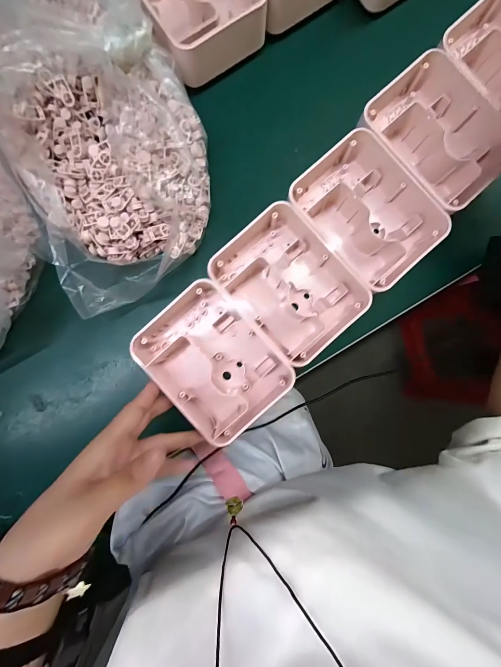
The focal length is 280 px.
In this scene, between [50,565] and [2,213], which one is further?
[2,213]

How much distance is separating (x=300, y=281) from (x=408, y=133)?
179 millimetres

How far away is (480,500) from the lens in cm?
21.8

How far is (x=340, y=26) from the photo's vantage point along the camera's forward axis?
0.30 m

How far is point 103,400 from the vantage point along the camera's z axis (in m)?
0.29

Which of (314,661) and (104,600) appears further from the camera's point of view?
(104,600)

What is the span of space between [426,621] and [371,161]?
0.35m

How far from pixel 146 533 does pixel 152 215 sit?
37.9cm

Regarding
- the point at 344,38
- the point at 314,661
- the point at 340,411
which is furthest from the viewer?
the point at 340,411

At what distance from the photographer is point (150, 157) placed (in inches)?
10.34

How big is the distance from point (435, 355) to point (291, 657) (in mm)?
869

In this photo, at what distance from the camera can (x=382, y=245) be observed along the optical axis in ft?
0.86

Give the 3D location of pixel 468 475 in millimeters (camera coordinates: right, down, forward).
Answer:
(188, 123, 242)

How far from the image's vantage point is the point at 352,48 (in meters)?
0.30

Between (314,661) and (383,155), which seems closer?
(314,661)

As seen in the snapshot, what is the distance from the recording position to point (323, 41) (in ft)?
0.99

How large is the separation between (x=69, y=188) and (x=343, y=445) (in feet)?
2.82

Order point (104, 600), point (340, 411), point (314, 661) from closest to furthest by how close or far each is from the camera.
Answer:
point (314, 661), point (104, 600), point (340, 411)

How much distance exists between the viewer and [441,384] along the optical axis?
838 mm

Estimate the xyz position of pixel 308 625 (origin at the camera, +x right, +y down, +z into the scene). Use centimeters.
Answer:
(3.5, 17.6, 16.9)

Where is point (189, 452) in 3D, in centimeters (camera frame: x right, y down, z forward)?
(-8.8, 17.0, 40.0)

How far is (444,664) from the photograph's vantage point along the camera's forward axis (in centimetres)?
13.9

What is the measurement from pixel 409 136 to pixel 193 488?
464mm
